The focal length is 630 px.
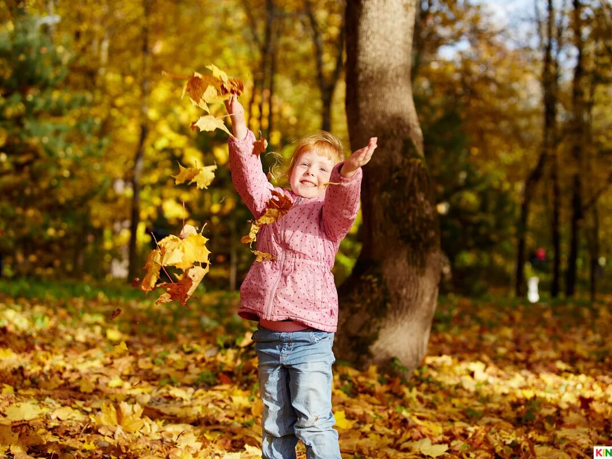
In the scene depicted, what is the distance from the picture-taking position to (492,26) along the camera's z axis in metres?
16.9

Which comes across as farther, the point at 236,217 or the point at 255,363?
the point at 236,217

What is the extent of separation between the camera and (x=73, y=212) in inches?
596

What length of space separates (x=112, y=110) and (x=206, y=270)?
15.6 metres

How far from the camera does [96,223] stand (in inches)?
695

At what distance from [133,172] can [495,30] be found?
10265 millimetres

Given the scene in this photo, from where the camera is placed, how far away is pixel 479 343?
669 cm

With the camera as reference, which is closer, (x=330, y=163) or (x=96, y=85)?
(x=330, y=163)

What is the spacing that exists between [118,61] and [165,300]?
15521mm

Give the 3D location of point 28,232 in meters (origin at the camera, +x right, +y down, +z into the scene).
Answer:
(-6.00, 0.06, 13.73)

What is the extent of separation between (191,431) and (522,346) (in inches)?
169

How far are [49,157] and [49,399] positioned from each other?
11305 mm

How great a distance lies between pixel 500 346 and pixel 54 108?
11.2m

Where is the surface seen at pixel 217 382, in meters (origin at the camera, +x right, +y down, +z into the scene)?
(-0.63, 1.09, 4.50)

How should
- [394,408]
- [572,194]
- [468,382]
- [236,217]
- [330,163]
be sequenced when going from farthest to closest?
[572,194] → [236,217] → [468,382] → [394,408] → [330,163]

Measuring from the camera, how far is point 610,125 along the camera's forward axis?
49.0 ft

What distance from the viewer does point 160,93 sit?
19.3 meters

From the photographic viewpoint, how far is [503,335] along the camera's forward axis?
707 centimetres

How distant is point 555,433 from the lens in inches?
149

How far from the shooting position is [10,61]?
12703mm

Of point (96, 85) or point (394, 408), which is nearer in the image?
point (394, 408)

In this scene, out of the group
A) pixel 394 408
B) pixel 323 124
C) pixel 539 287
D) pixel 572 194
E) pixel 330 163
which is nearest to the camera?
pixel 330 163

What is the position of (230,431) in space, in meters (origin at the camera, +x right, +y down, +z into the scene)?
(-0.43, 1.16, 3.63)
